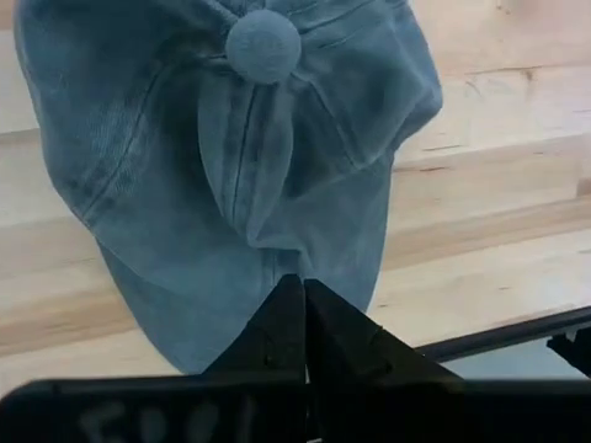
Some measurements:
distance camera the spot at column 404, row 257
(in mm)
321 millimeters from the camera.
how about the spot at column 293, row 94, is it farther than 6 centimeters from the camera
Yes.
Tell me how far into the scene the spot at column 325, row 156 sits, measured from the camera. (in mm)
The camera is 168 millimeters from the spot at column 325, row 156.
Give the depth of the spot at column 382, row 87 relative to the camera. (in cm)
Close to 16.4 centimeters.
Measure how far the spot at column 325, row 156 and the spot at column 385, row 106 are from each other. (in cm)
About 3.2 centimeters apart.
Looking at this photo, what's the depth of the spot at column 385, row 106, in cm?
I'd say 16.6 centimeters.
